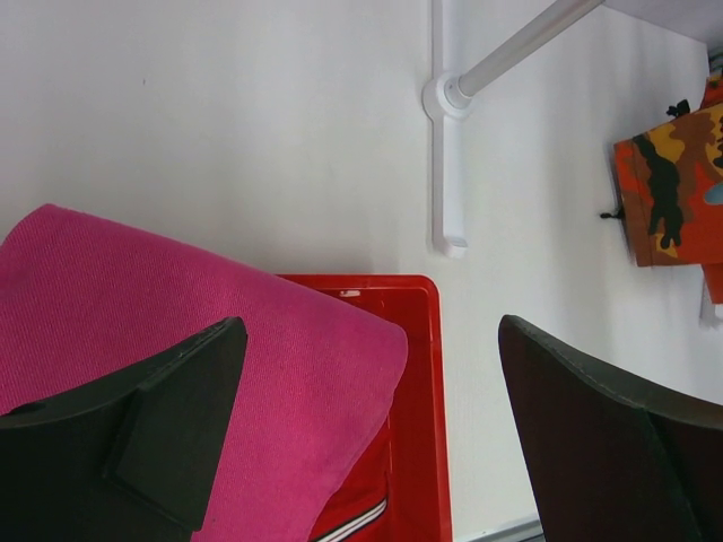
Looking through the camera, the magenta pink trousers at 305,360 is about 294 mm away.
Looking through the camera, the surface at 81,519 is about 71 mm away.
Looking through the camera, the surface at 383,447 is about 394 mm away.
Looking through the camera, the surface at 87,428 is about 69 mm away.
